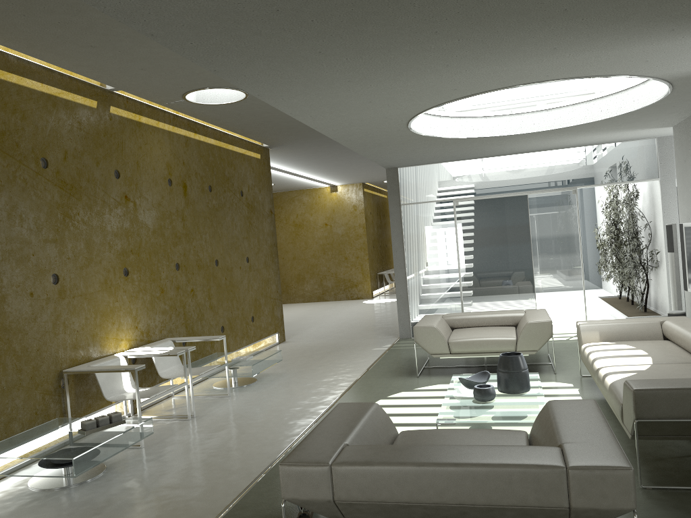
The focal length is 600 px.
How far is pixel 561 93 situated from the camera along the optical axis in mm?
6442

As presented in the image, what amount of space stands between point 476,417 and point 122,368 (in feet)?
9.44

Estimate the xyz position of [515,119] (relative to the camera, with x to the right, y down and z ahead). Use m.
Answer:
(2.02, -1.67, 7.14)

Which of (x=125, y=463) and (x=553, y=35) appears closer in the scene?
(x=553, y=35)

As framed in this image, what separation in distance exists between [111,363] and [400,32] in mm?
3920

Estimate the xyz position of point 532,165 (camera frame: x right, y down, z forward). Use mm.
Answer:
(2772, -1388, 8889)

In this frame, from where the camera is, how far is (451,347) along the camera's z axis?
21.5 feet

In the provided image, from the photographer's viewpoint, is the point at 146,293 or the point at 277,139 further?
the point at 277,139

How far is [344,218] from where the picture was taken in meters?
17.0

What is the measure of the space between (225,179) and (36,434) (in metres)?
4.69

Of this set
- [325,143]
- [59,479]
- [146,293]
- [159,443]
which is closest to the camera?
[59,479]

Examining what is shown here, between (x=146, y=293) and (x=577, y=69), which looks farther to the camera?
(x=146, y=293)

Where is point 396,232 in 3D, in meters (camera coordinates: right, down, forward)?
(0.80, -0.42, 9.45)

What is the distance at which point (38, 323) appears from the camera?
16.2 ft

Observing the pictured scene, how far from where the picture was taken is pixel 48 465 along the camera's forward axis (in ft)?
13.5

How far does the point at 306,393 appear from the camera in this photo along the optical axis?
636cm

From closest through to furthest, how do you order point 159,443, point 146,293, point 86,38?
point 86,38
point 159,443
point 146,293

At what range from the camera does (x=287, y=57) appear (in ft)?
12.0

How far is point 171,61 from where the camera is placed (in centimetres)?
536

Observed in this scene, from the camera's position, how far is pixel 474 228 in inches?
358

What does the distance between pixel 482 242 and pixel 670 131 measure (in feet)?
9.50

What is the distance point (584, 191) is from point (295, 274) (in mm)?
8107

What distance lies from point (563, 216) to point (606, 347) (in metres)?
3.78
